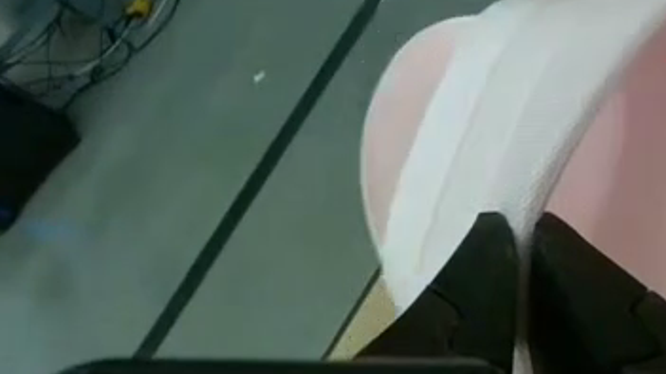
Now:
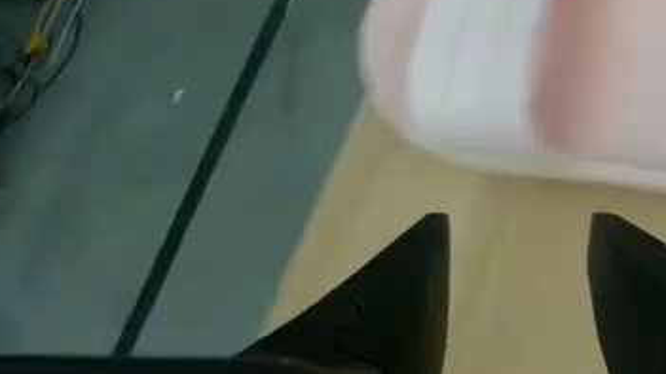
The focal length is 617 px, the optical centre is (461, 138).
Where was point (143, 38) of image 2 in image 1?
[235, 16]
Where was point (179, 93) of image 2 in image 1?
[259, 76]
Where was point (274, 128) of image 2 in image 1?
[346, 126]
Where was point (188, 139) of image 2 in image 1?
[261, 123]
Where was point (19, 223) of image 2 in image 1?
[93, 178]
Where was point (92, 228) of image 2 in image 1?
[156, 196]
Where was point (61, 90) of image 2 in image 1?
[152, 55]
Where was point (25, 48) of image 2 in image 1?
[128, 9]
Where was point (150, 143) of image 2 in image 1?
[224, 121]
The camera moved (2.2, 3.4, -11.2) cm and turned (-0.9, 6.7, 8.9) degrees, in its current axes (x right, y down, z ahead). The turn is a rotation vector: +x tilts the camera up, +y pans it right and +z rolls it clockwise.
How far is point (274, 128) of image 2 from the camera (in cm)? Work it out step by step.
In image 1: (346, 126)
Lens distortion: small
With the camera's turn undone = (346, 126) rotated by (0.9, -6.7, -8.9) degrees = (268, 140)
Parallax in y = 140 - 128 = 12 px
Pixels from centre = 140 - 138 = 2 px
Depth = (focal length × move down - pixels from centre × move ahead) / parallax = (617 × 3.4 - 2 × (-11.2)) / 12 = (2097.8 - (-22.4)) / 12 = 2120.2 / 12 = 176.7 cm
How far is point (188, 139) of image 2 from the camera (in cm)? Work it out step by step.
In image 1: (261, 123)
Lens distortion: small
With the camera's turn undone = (261, 123) rotated by (0.9, -6.7, -8.9) degrees = (177, 151)
Parallax in y = 151 - 139 = 12 px
Pixels from centre = 151 - 138 = 13 px
Depth = (focal length × move down - pixels from centre × move ahead) / parallax = (617 × 3.4 - 13 × (-11.2)) / 12 = (2097.8 - (-145.6)) / 12 = 2243.4 / 12 = 187.0 cm
